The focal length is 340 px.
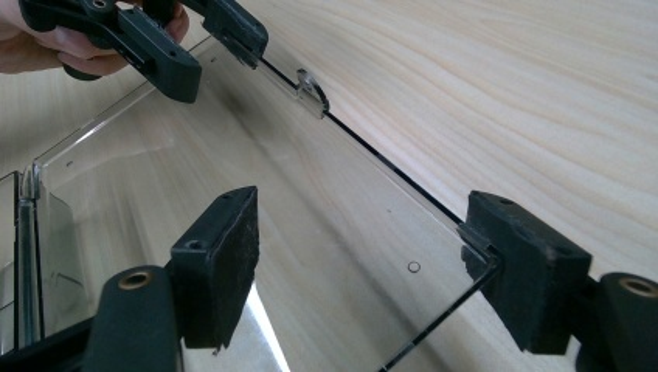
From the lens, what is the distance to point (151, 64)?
0.486ft

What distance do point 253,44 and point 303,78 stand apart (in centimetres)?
5.8

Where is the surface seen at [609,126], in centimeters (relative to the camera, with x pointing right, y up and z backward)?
(13.3, 2.8, -15.9)

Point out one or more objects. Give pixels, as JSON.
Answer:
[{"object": "lid", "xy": [256, 179]}]

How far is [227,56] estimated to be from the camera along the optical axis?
281 mm

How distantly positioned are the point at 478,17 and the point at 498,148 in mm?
119

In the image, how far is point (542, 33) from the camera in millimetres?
208

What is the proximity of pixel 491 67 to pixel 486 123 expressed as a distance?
4.6cm

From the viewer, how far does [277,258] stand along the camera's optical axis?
160 mm

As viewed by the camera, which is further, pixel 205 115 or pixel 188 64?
pixel 205 115

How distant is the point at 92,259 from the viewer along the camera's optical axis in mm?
187

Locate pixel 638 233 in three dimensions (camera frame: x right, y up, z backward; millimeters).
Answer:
(120, -18, -129)

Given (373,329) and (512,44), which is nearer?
(373,329)

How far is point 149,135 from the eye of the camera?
9.56 inches

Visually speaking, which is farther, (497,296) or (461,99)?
(461,99)

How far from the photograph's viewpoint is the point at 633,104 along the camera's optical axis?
0.16 metres

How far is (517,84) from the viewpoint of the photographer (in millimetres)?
188

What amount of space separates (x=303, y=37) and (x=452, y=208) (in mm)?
189
